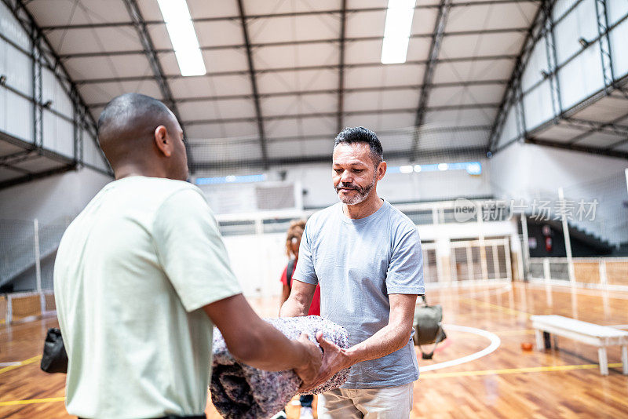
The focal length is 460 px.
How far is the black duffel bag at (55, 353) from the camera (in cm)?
324.6
